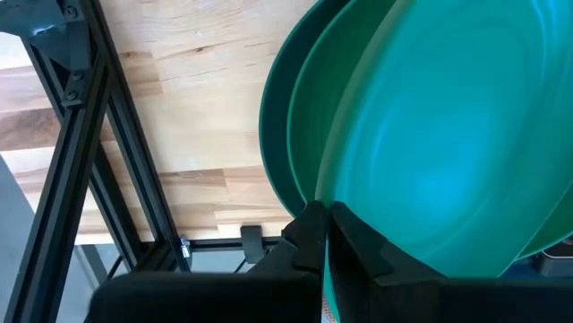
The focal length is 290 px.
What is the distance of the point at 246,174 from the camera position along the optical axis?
32.2cm

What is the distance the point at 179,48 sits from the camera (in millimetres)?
272

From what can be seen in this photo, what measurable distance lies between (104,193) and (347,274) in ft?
1.105

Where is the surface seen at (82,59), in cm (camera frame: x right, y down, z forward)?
(-17.7, -8.9, 24.5)

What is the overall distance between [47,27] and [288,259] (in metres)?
0.308

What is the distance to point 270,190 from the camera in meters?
0.326

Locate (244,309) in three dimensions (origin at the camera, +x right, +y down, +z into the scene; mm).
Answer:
(-5, 18, 35)

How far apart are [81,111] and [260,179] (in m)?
0.175

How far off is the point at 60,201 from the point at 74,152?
1.50 inches

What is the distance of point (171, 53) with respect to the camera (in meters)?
0.275

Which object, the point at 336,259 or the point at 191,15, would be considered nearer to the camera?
the point at 336,259

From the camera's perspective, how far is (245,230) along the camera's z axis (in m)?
0.346

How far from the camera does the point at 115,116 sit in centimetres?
28.6

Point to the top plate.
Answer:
(448, 153)

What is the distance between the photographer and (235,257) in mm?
370

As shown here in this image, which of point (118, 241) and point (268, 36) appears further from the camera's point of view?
point (118, 241)

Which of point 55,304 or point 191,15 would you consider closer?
point 55,304

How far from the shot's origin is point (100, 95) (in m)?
0.254
